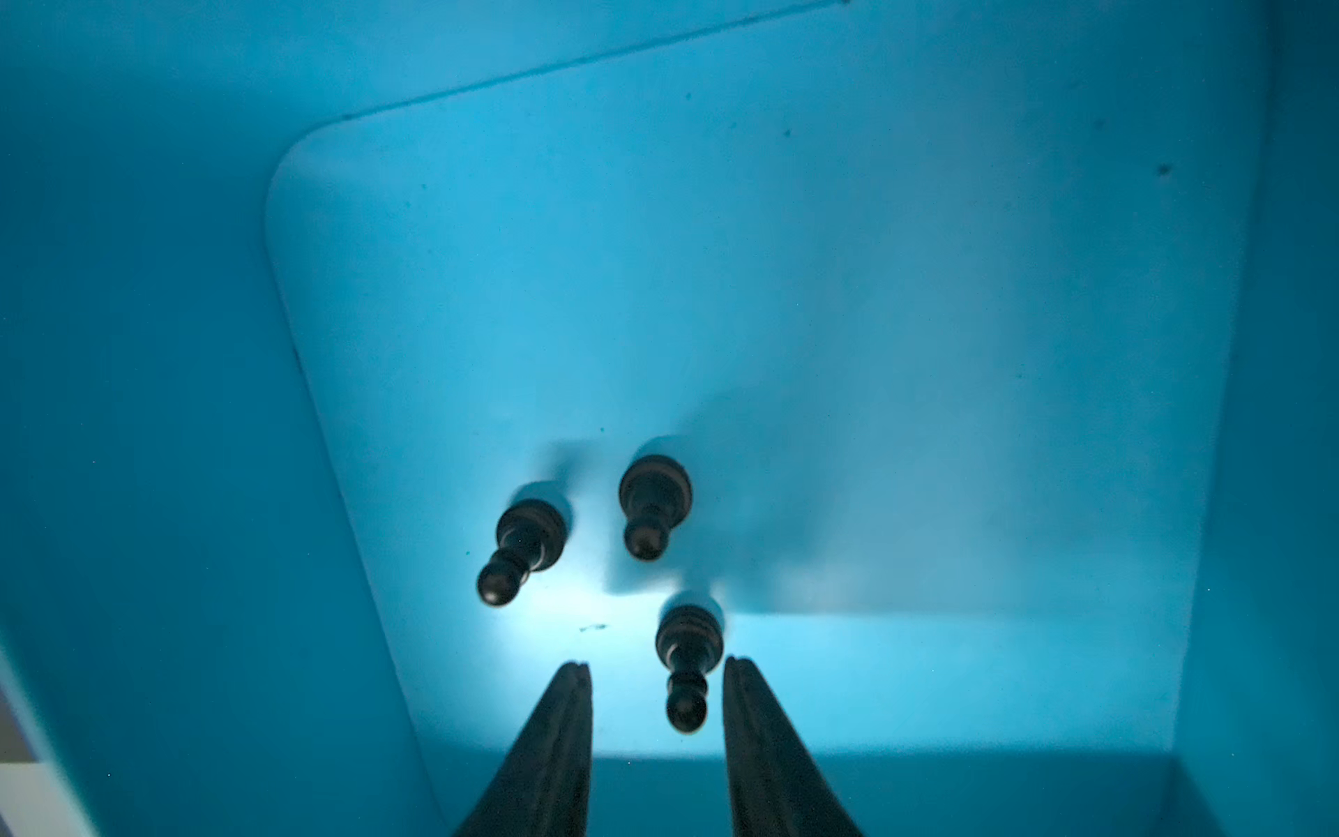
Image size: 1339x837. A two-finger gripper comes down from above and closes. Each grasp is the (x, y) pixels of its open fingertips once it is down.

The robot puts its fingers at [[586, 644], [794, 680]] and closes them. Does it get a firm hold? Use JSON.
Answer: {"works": true}

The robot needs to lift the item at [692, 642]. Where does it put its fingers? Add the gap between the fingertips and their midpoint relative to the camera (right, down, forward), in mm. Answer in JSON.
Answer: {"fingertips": [[619, 623], [764, 678]], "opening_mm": 34, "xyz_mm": [8, 50, 106]}

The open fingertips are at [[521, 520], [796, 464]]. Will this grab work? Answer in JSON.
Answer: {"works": false, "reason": "blocked"}

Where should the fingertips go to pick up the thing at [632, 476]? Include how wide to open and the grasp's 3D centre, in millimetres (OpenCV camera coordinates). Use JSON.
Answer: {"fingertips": [[627, 597], [688, 381]], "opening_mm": 48, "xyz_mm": [0, 16, 97]}

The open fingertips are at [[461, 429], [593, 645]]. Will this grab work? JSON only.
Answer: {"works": true}

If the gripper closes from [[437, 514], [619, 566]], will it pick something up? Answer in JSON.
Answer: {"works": true}

